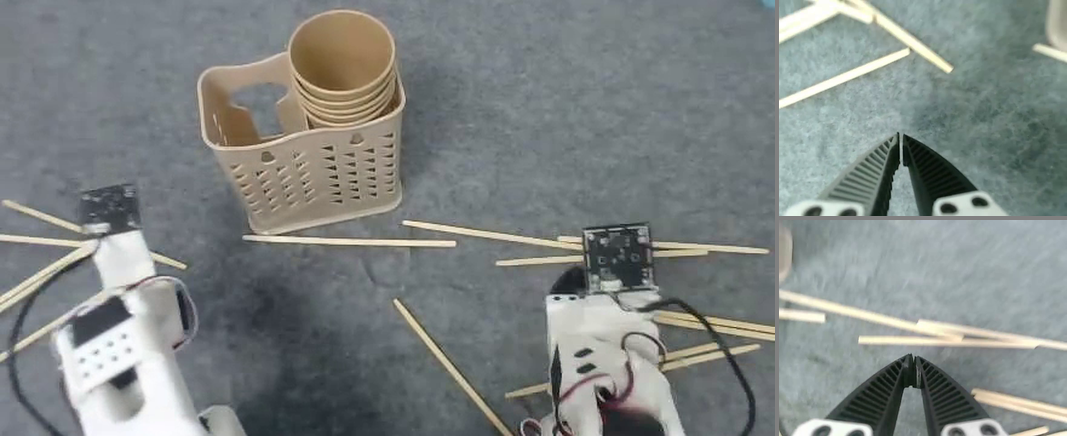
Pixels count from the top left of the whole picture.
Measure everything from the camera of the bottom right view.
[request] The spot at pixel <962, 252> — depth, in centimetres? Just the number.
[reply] 28.6
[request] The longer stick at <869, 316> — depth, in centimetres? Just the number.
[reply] 22.8
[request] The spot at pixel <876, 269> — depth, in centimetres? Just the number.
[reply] 25.8
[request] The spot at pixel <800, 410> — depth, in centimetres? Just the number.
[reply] 18.4
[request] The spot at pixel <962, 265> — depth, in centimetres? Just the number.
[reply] 27.6
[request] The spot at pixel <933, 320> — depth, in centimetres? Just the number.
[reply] 23.6
